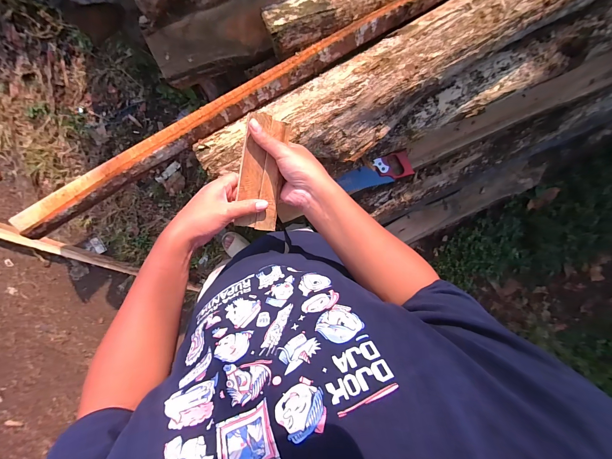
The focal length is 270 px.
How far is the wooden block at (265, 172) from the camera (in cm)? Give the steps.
Opposite edges: (270, 115), (254, 228)
True size ~ 17.9 cm
Size in pixels = sqrt((270 - 254)**2 + (228 - 115)**2) = 114 px
Distance = focal length * true size / size in pixels = 270 * 17.9 / 114 = 42.4 cm
